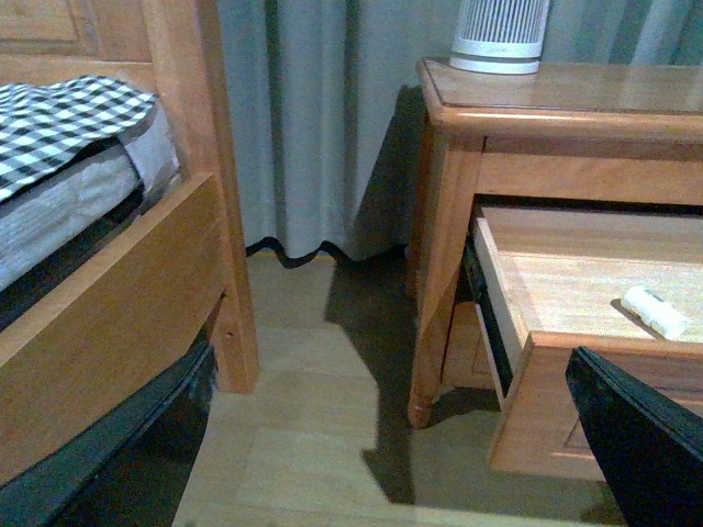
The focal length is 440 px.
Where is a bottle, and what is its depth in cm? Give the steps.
Location: (656, 310)
Edge pixels: (645, 325), (664, 299)
Size in the image = sqrt((664 - 645)^2 + (325 - 299)^2) = 32 px
Physical size: about 2.4 cm
Distance = focal length * physical size / size in the image = 440 * 2.4 / 32 = 33.0 cm
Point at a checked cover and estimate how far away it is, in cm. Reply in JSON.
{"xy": [62, 122], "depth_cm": 36.9}
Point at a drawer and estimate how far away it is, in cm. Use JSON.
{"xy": [549, 372], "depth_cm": 25.9}
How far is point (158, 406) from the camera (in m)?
0.08
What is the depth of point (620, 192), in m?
0.42
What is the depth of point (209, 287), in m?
0.55
